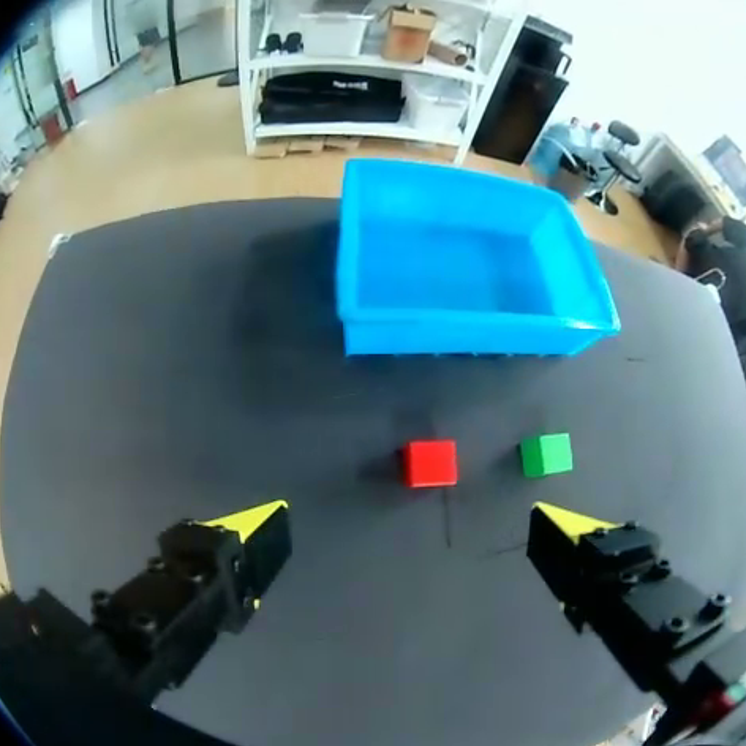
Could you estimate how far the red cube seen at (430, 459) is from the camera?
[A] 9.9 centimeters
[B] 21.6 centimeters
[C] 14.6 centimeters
B

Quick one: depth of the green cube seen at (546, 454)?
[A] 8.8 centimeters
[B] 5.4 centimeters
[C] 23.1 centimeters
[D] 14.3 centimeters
C

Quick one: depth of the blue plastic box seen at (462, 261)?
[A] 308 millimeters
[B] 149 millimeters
A

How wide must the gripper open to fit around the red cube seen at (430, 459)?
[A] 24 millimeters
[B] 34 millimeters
B

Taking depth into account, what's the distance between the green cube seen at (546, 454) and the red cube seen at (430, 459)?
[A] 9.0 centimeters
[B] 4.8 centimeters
A

